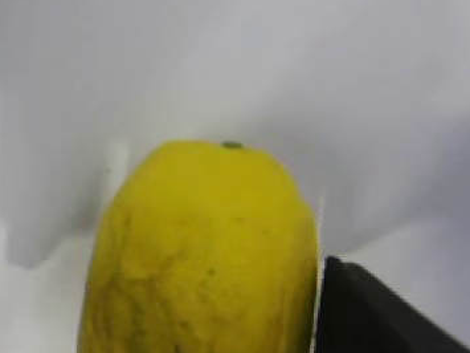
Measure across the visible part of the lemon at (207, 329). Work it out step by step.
Actual size ~ 4.0 cm
Edges: (82, 310), (309, 345)
Apparent size = sqrt((309 - 82)**2 + (345 - 310)**2) = 230 px
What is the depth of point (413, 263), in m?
0.144
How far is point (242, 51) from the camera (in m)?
0.142
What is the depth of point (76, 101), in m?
0.142
